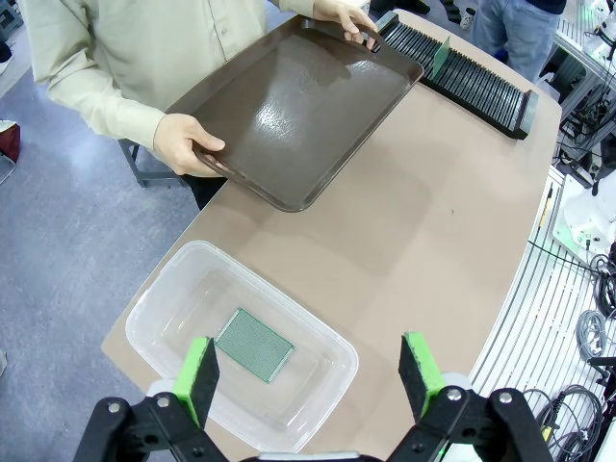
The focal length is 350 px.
distance from the point at column 265, row 240 to the box near column 323, row 343 = 21.5 cm
depth of the point at column 503, row 66 = 81.1 cm
the box near column 323, row 343 compared to the point at column 265, row 240, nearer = the box near column 323, row 343
